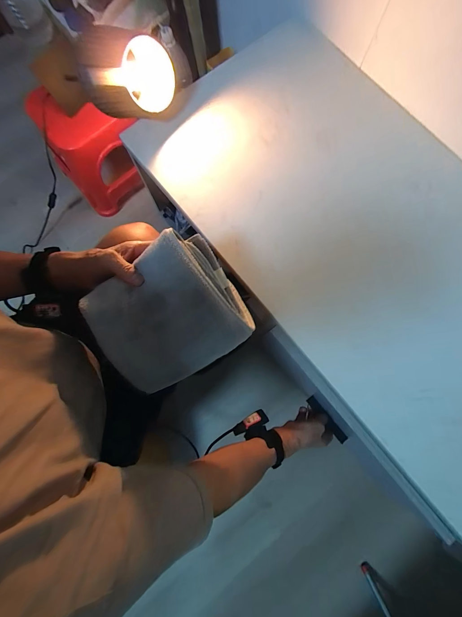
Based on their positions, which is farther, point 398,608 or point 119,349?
point 398,608

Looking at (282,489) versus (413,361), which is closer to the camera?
(413,361)

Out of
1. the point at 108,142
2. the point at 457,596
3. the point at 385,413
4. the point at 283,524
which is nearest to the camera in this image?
the point at 385,413

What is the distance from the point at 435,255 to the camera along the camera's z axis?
19.97 inches

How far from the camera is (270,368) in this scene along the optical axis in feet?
2.94

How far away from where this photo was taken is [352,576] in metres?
0.80

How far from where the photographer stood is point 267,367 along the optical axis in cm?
89.9

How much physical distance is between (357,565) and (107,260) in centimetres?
108.5

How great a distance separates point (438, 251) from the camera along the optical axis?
0.51 m

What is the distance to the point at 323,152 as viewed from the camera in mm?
530

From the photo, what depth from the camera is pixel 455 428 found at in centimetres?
45.5

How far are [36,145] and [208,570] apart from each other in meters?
1.55

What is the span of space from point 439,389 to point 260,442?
32.7 cm

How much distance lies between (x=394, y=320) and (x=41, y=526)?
556 millimetres

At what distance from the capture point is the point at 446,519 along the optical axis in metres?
0.43

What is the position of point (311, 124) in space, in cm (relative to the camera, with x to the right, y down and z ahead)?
(16.0, -36.6, 53.7)

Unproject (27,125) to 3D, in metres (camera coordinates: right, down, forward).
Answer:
(-0.757, -0.680, 1.002)

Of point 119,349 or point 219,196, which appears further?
point 219,196

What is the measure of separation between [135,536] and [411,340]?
1.668ft

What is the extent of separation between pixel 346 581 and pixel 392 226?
994 mm

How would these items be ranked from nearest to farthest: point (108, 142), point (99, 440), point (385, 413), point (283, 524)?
1. point (99, 440)
2. point (385, 413)
3. point (108, 142)
4. point (283, 524)

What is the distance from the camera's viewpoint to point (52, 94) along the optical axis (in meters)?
0.72

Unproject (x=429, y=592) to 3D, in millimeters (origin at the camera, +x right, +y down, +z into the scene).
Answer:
(747, 1063, 1013)
